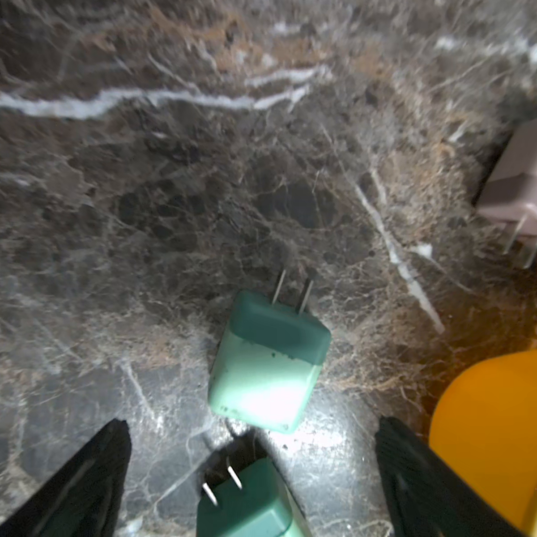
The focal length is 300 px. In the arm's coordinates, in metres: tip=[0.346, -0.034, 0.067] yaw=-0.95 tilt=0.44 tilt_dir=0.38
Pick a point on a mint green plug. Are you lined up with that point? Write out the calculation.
Mint green plug: at (275, 342)
Where the gripper would land: (244, 396)
Error right in the picture: about 0.013 m
Error up in the picture: about 0.019 m
Picture right, in the arm's axes = (cos(yaw), sin(yaw)) = (cos(-0.95), sin(-0.95)) = (0.582, -0.813)
Picture up, in the arm's axes = (-sin(yaw), cos(yaw)) = (0.813, 0.582)
Move = error right * picture right + error up * picture up = 0.013 * (0.582, -0.813) + 0.019 * (0.813, 0.582) = (0.023, 0.000) m
New position = tip + move = (0.346, -0.034) + (0.023, 0.000) = (0.369, -0.034) m
Length of the move = sqrt(0.023^2 + 0.000^2) = 0.023 m
Lined up (within 0.02 m)? 0.023 >= 0.02, so no
